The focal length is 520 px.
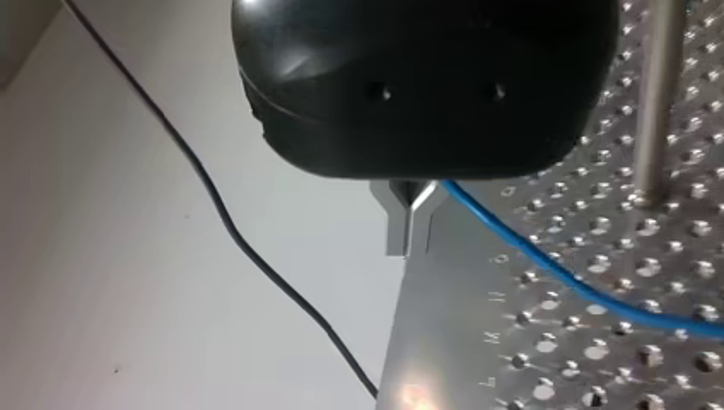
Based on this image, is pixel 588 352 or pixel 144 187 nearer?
pixel 588 352

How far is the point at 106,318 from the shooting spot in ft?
4.13

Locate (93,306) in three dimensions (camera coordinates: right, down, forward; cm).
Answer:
(-68.4, 21.3, 129.7)

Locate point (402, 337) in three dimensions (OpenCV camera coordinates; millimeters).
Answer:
(17, 57, 255)

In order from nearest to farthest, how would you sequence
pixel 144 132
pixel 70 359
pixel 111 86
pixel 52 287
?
pixel 70 359, pixel 52 287, pixel 144 132, pixel 111 86

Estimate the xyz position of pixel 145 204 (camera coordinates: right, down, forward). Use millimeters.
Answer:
(-602, -46, 1413)

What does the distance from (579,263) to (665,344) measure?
48mm

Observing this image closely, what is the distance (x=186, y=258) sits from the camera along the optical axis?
125.4 centimetres

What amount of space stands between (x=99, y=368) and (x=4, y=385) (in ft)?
1.04

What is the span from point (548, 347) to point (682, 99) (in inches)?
5.86

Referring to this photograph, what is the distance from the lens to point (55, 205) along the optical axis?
1.56 m

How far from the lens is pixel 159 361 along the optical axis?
113.7 centimetres

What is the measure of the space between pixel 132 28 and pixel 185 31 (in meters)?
0.29

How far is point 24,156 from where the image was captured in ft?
5.77

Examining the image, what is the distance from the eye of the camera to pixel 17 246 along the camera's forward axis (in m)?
1.54

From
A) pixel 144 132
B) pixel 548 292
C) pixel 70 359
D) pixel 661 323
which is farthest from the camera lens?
pixel 144 132

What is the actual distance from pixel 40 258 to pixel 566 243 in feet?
5.24

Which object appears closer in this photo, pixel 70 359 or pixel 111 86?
pixel 70 359

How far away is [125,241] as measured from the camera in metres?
1.37

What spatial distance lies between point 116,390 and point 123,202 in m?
0.54

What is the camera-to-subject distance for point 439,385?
0.779 ft

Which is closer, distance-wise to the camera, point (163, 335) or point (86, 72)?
point (163, 335)

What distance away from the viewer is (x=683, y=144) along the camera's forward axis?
0.838 ft
